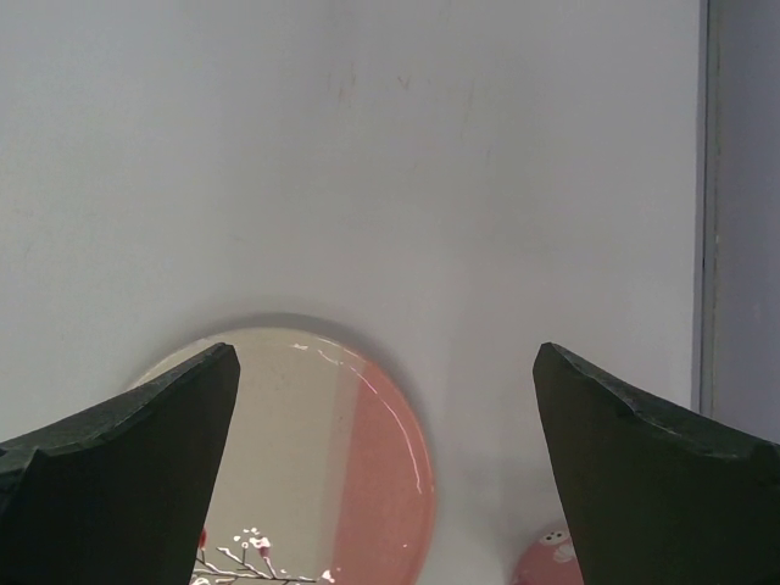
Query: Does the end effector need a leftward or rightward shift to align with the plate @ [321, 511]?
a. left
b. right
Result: a
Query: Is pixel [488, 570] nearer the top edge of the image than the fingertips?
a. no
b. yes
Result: a
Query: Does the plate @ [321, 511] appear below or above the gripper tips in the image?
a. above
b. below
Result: b
